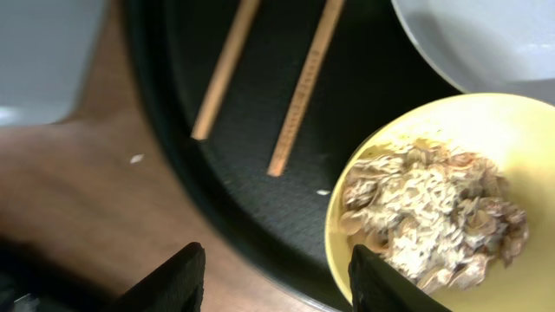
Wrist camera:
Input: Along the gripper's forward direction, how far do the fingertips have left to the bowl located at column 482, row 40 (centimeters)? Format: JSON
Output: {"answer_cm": 8.6}
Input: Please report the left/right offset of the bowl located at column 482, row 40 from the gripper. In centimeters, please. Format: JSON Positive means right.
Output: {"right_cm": 10.8}
